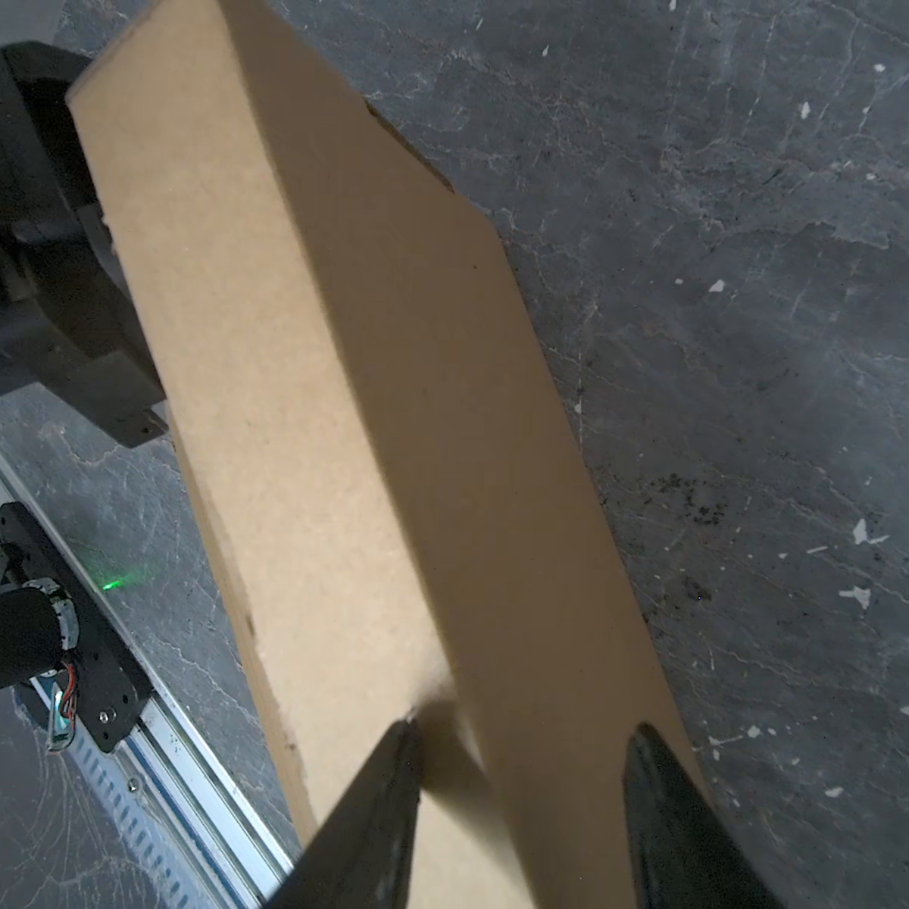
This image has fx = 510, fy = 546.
How far does the hand need to go straight ahead to be even with the cardboard at (413,554) (centimeters)? Answer in JSON. -> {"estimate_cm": 1.6}
How far do you have to raise or lower the gripper, in its own frame, to point straight at the cardboard at (413,554) (centimeters)? Answer in JSON. Use signs: + is up. -> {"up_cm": 2.9}
Operator question: is the cardboard at (413,554) on the right of the gripper? Answer in JSON. -> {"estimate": false}
